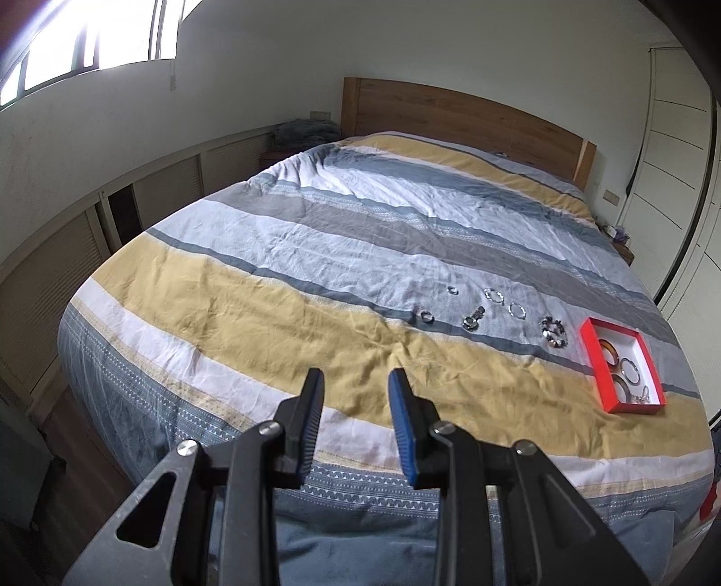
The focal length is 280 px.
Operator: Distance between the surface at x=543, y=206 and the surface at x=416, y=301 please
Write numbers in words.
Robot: One hundred nineteen centimetres
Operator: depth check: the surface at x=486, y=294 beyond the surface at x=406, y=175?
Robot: No
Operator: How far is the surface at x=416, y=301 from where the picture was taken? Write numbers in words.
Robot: Forty-five centimetres
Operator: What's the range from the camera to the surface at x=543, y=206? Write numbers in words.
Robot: One hundred twelve centimetres
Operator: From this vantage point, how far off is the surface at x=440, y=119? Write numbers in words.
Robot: One hundred fifty centimetres
